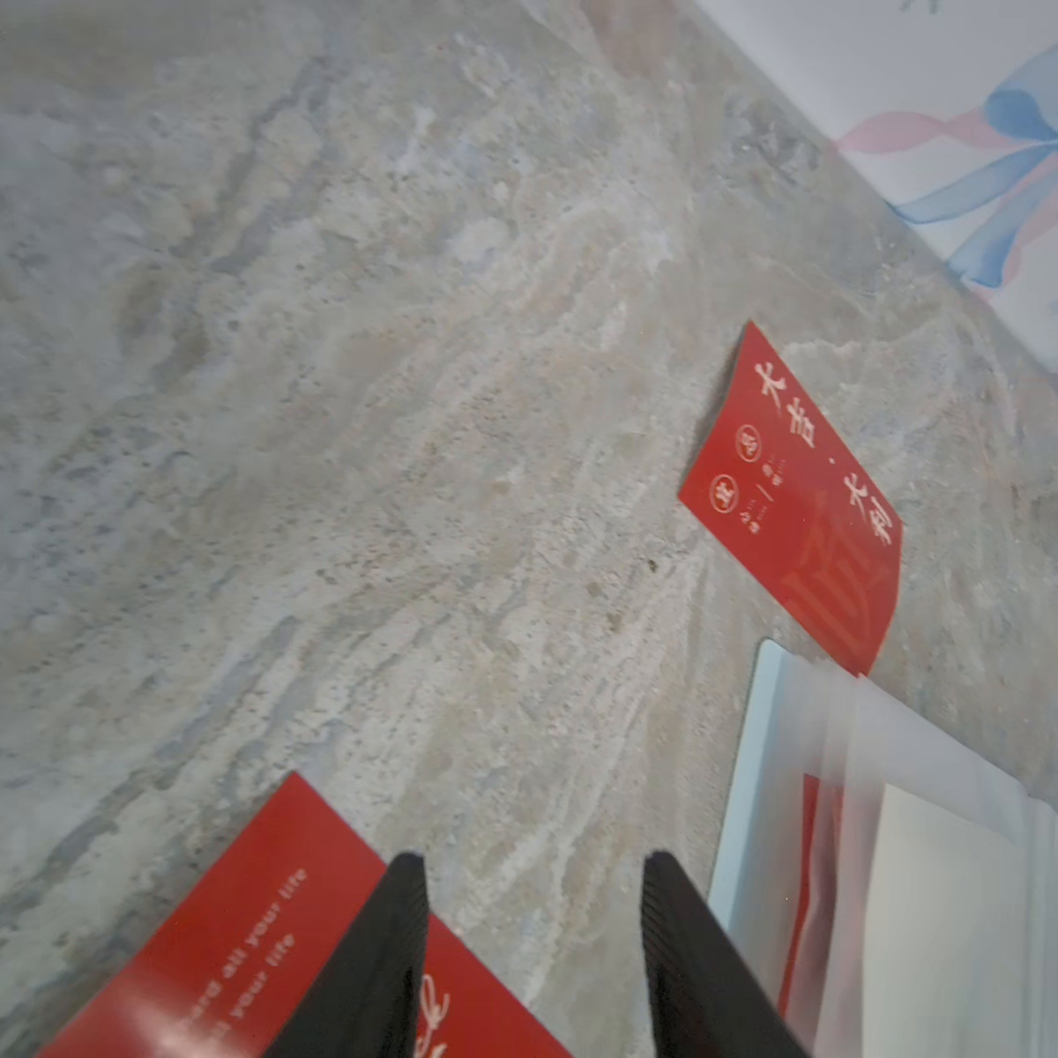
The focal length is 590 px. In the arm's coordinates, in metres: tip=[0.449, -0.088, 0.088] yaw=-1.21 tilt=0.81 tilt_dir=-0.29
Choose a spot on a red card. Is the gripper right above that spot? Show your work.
Red card: at (780, 490)
Where the gripper would land: (389, 781)
Offset right in the image: about 0.164 m
Offset up in the image: about 0.091 m
Image right, in the arm's axes = (cos(yaw), sin(yaw)) = (cos(-1.21), sin(-1.21)) = (0.353, -0.936)
Image up, in the arm's axes = (-sin(yaw), cos(yaw)) = (0.936, 0.353)
Move = offset right * image right + offset up * image up = 0.164 * (0.353, -0.936) + 0.091 * (0.936, 0.353) = (0.143, -0.121) m
Goal = tip + move = (0.449, -0.088) + (0.143, -0.121) = (0.592, -0.209) m
Length of the move = sqrt(0.143^2 + (-0.121)^2) = 0.187 m
Lined up (within 0.02 m)? 0.187 >= 0.02, so no
